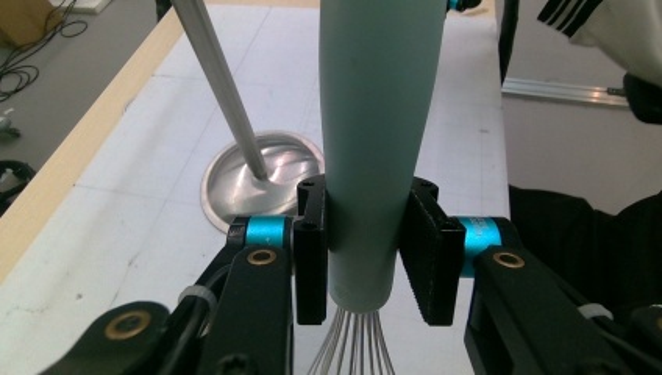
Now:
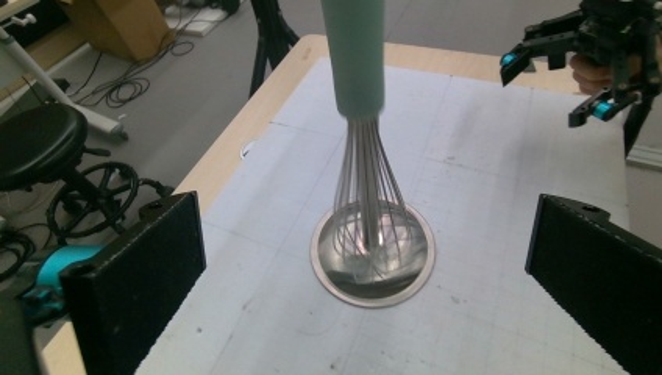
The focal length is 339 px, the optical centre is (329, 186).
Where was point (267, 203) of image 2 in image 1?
[152, 157]
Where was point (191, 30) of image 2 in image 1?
[81, 7]
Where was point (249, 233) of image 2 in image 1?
[132, 189]
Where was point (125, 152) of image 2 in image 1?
[18, 150]
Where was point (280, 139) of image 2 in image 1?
[165, 92]
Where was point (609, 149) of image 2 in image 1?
[487, 61]
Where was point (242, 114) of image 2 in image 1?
[123, 73]
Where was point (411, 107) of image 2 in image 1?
[301, 43]
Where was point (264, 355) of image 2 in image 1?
hidden
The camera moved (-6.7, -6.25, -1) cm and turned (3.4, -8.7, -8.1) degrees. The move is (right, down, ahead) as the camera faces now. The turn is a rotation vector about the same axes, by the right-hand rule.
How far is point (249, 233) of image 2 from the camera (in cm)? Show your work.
In image 1: (132, 189)
Lens distortion: small
Without the rotation = (132, 189) rotated by (-3.4, 8.7, 8.1) degrees = (196, 186)
Parallax in x = 196 - 249 = -53 px
Pixels from centre = 196 - 329 = -133 px
Depth = (focal length × move right - pixels from centre × move ahead) / parallax = (339 × (-6.7) - (-133) × (-1)) / (-53) = (-2271.3 - 133) / (-53) = -2404.3 / (-53) = 45.4 cm
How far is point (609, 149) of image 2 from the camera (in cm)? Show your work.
In image 1: (487, 61)
Lens distortion: small
Without the rotation = (487, 61) rotated by (-3.4, 8.7, 8.1) degrees = (568, 102)
Parallax in y = 102 - 149 = -47 px
Pixels from centre = 102 - 186 = -84 px
Depth = (focal length × move down - pixels from centre × move ahead) / parallax = (339 × (-6.25) - (-84) × (-1)) / (-47) = (-2118.75 - 84) / (-47) = -2202.75 / (-47) = 46.9 cm
